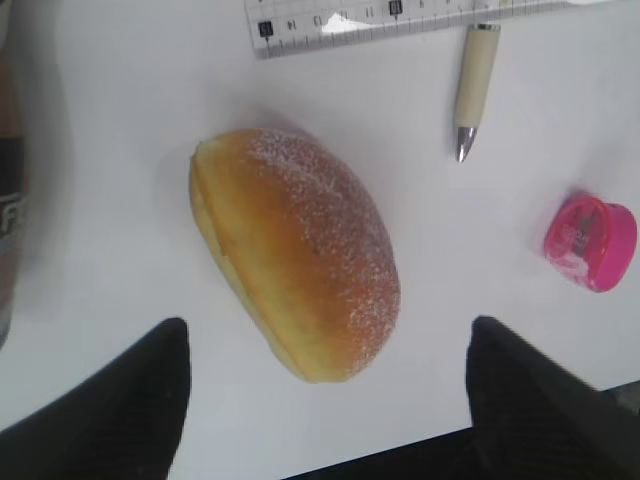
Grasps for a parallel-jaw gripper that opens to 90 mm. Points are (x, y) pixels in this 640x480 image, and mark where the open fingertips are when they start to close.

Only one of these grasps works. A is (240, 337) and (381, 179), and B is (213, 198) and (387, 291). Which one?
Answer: A

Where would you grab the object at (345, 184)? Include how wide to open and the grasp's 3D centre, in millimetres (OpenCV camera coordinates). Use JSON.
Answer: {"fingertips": [[211, 293], [402, 204]], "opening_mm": 82, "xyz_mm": [-5, 10, 191]}

